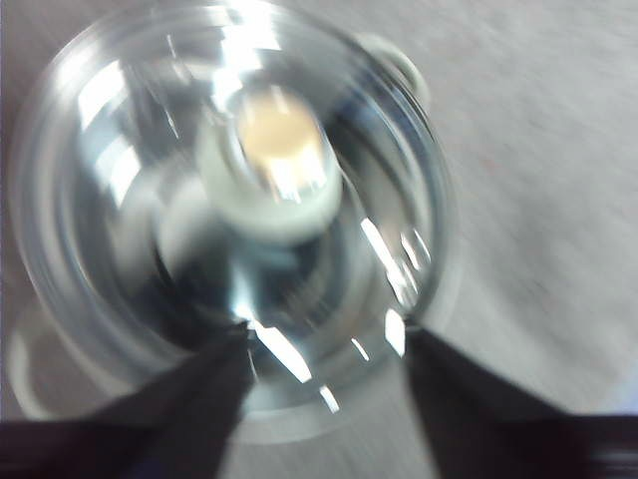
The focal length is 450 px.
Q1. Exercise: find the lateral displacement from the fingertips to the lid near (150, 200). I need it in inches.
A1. Left: 4.5 inches.

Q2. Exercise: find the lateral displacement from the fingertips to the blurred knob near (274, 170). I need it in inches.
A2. Left: 1.0 inches.

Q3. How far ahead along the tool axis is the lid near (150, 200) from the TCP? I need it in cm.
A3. ~17.7 centimeters.

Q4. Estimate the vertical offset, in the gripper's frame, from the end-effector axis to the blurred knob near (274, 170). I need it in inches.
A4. Up: 1.2 inches.

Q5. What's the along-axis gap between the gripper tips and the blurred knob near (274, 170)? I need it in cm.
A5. ~9.5 centimeters.

